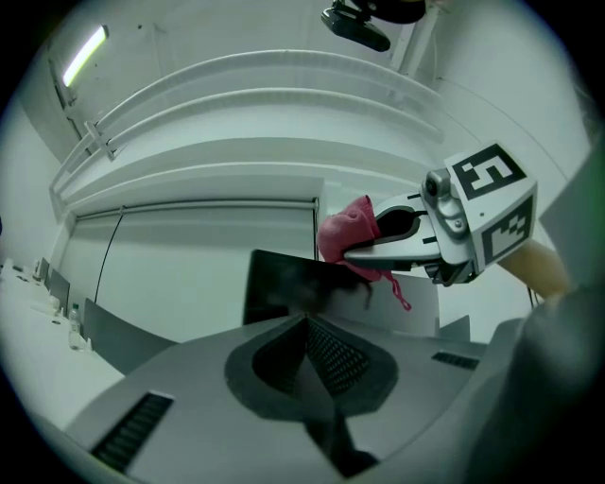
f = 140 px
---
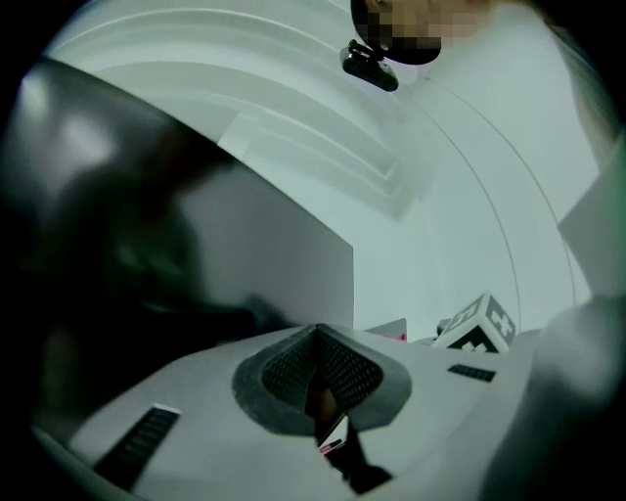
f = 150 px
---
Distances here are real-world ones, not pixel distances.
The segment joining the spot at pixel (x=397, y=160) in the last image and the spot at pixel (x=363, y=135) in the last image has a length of 0.32m.
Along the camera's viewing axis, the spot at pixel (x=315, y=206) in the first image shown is 0.84m out.
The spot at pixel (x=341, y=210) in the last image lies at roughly 0.58m from the camera.
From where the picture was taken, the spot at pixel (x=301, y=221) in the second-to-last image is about 0.83m away.
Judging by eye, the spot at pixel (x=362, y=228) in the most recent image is 0.62m from the camera.
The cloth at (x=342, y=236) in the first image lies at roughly 0.15m from the camera.
